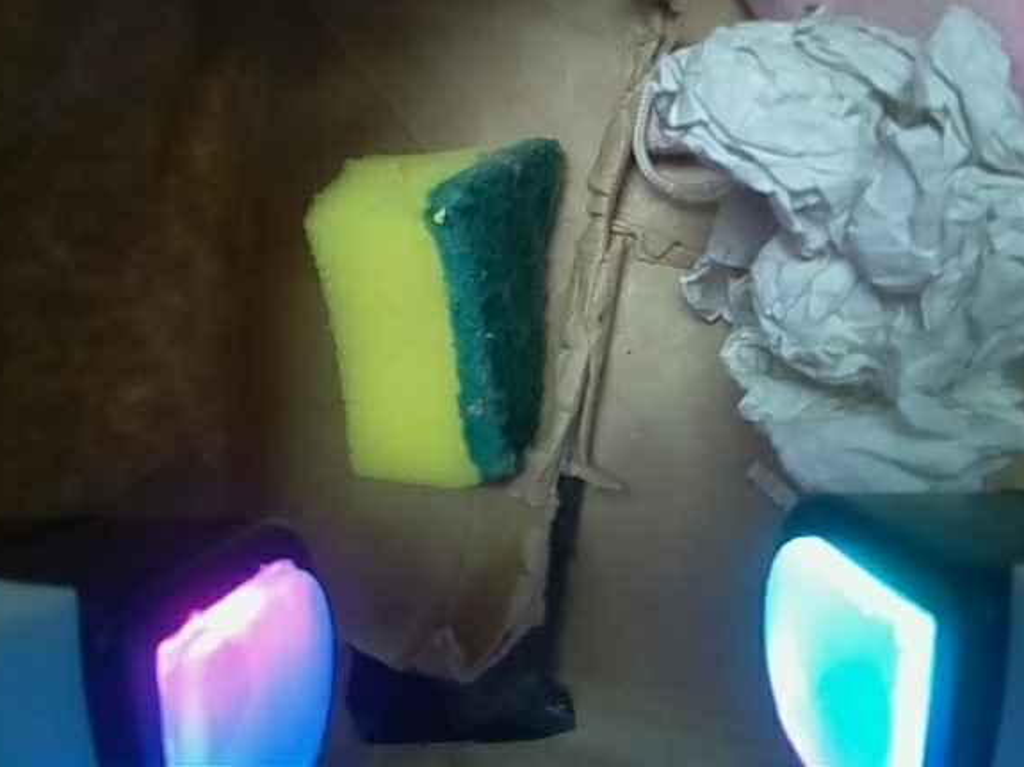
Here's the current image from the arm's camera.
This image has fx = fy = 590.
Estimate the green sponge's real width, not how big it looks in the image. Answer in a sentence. I'd estimate 36 mm.
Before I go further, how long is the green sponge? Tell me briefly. around 53 mm
